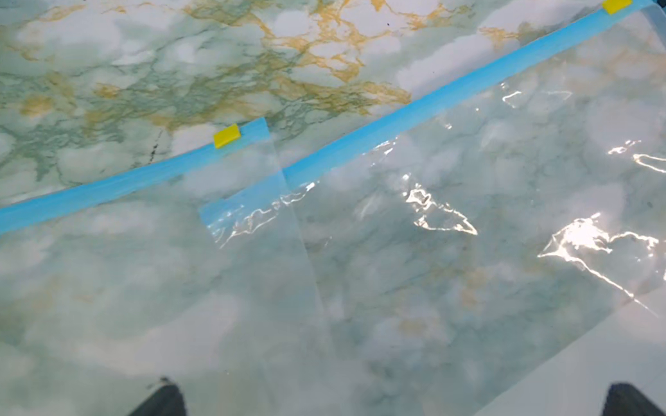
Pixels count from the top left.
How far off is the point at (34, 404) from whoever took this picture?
20 cm
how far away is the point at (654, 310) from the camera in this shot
20 cm
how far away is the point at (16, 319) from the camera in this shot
21 cm
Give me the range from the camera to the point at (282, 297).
21 cm
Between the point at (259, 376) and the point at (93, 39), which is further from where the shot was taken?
The point at (93, 39)
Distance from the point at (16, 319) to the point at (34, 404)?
4 cm
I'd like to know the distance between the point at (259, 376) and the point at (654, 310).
19 cm
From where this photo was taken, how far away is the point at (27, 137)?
25 cm
